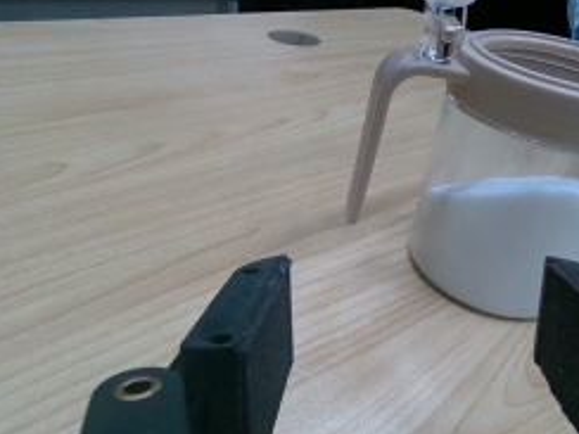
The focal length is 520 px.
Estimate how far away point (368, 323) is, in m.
0.19
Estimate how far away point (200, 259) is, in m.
0.21
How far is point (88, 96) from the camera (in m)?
0.31
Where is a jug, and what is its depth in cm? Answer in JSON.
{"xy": [558, 107], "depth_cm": 15.5}
